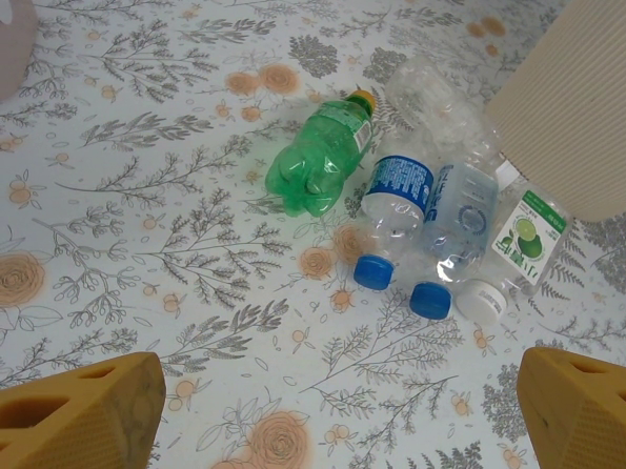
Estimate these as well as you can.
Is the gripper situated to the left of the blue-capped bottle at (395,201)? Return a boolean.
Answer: true
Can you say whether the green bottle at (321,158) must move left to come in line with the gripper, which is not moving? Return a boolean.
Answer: false
